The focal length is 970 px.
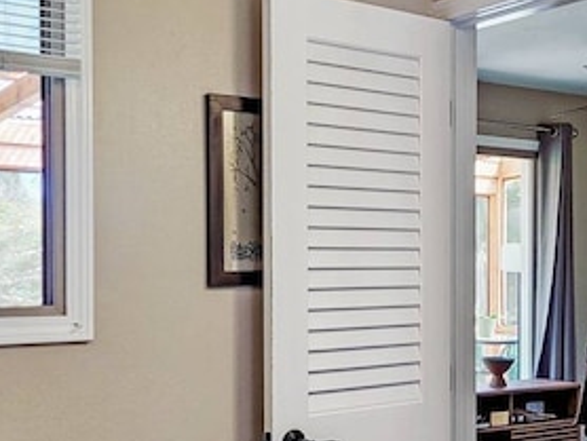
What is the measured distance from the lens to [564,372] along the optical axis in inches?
235

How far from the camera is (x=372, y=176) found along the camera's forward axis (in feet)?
8.67

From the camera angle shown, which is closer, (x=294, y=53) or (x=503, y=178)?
(x=294, y=53)

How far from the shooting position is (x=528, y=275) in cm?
619

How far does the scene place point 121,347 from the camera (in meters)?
2.43

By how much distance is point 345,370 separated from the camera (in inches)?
101

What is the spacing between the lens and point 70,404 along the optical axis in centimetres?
236

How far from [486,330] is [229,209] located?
3.98m

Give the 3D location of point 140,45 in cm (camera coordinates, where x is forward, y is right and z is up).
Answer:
(249, -37, 42)

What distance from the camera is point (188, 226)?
99.9 inches

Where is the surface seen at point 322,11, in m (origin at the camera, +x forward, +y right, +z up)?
(2.59, 0.08, 0.54)

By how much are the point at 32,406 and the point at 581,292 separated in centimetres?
452

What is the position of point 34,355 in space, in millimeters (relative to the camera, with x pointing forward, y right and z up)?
(2328, -593, -317)

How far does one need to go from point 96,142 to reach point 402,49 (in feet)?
2.85

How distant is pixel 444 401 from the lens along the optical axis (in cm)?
275

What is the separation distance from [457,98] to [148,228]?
1.00m

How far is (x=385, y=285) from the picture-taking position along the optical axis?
2.65 meters

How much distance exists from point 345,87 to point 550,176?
3702mm

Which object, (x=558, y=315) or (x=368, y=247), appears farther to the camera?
(x=558, y=315)

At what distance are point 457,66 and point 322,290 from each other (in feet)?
2.71

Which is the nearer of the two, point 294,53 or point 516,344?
point 294,53
